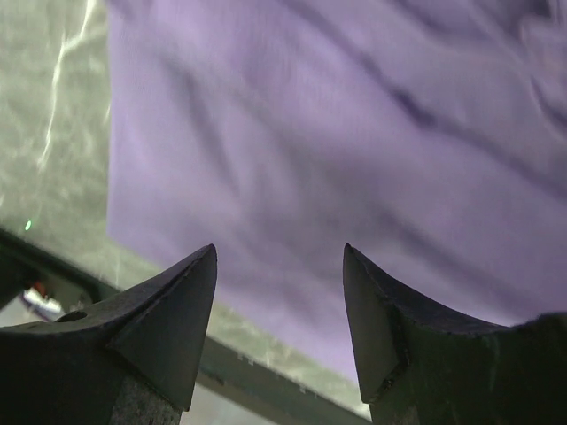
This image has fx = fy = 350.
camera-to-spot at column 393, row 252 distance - 6.8 in
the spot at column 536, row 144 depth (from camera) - 4.5 in
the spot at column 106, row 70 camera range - 6.3 in
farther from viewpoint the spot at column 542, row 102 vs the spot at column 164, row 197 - The spot at column 164, row 197
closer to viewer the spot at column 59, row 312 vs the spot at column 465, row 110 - The spot at column 465, row 110
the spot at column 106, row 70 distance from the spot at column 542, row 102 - 6.9 in
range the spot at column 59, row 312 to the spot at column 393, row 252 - 14.7 in
